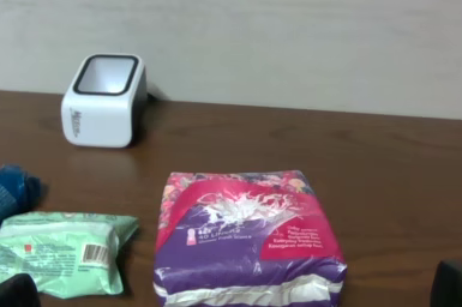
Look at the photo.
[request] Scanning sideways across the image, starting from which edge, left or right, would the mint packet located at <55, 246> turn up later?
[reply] right
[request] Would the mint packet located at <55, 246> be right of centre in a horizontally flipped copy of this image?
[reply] yes
